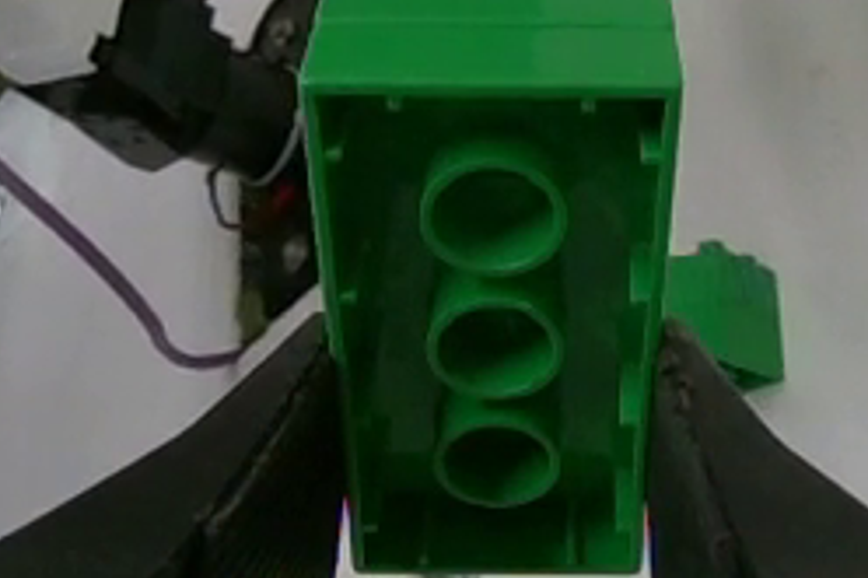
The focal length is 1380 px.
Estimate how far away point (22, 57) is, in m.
0.592
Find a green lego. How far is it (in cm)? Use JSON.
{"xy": [484, 117], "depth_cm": 11.9}
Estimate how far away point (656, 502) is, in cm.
12.7
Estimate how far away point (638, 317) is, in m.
0.128
